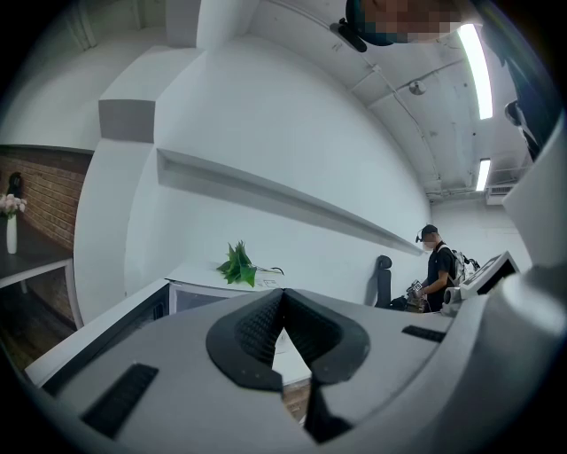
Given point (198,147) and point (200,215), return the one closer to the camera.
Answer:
It looks like point (198,147) is nearer.
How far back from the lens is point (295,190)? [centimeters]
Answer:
I'd estimate 77.7 cm.
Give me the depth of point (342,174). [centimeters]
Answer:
94.1 cm, roughly.
